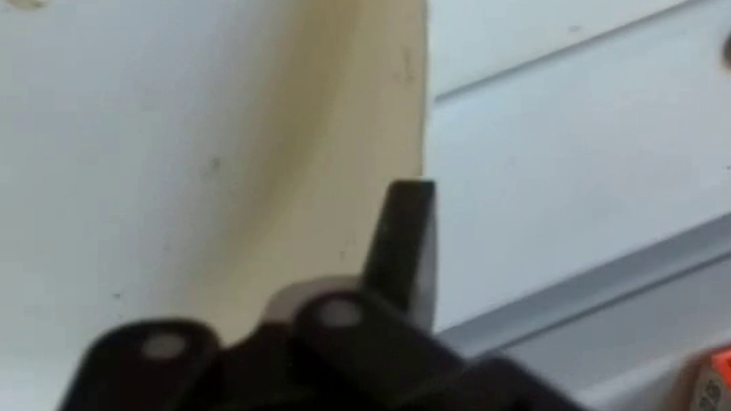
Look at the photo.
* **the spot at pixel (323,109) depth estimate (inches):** 10.4
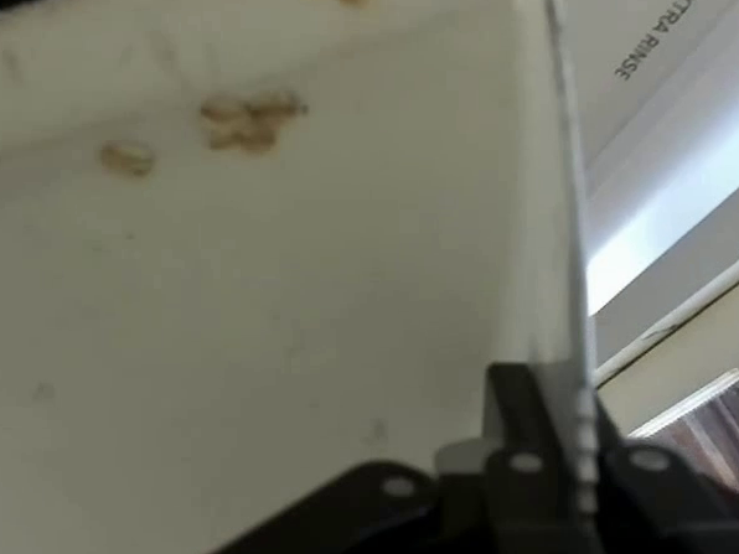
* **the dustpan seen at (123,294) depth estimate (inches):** 8.1
